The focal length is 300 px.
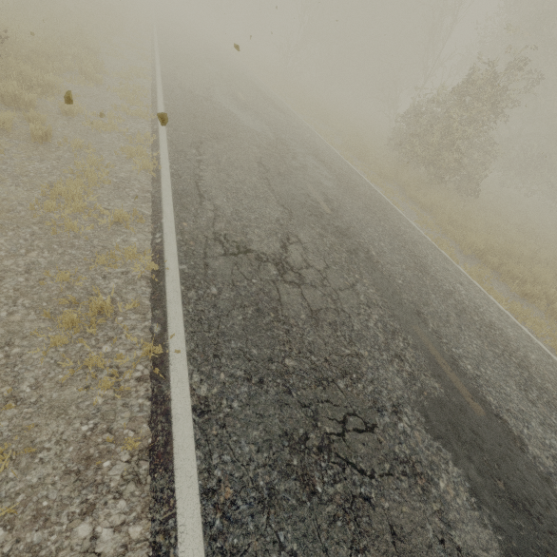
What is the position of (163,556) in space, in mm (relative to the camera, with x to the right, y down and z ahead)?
(-770, 1861, 2012)

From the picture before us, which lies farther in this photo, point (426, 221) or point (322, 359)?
point (426, 221)

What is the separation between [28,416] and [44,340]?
76 cm

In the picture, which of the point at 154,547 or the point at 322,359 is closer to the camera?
the point at 154,547

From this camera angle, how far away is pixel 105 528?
2.09m

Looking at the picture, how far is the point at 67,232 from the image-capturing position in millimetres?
4019

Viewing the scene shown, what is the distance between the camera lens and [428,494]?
9.12 ft

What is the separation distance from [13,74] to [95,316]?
23.5 feet

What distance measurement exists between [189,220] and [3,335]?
288 centimetres

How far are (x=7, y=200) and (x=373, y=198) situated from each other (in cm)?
886

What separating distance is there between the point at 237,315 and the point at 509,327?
232 inches

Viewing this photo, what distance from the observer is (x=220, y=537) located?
6.99 feet

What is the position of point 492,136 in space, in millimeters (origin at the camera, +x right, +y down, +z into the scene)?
(10311, -6814, 14521)

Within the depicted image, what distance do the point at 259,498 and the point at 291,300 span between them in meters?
2.43

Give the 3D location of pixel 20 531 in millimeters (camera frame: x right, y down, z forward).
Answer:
(-1658, 1632, 1961)

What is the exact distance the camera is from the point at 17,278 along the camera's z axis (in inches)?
133

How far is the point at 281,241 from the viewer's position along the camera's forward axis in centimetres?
547

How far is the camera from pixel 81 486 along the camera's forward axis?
7.27 ft

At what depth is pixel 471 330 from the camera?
5423 mm

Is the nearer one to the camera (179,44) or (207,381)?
(207,381)

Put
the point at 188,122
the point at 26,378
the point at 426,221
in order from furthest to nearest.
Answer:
the point at 426,221 → the point at 188,122 → the point at 26,378

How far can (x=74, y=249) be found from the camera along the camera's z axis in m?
3.98

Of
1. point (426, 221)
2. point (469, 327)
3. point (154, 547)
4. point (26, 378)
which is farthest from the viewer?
point (426, 221)
